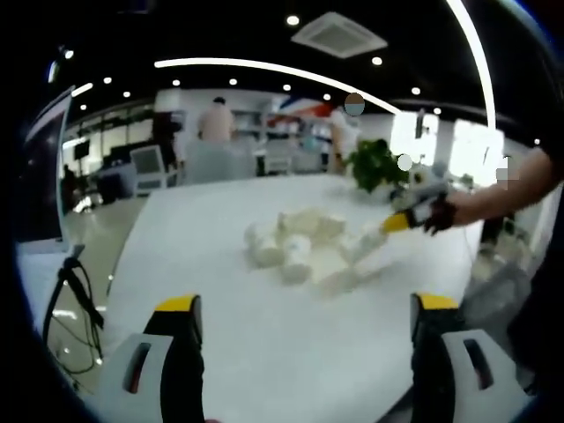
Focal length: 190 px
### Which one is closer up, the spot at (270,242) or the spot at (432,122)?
The spot at (270,242).

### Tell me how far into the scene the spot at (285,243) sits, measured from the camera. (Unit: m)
Around 0.40 m.

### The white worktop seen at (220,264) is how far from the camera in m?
Around 0.38 m.

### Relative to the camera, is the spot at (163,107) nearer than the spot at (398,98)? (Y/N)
Y.

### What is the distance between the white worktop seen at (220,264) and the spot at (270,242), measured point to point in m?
Around 0.13 m.

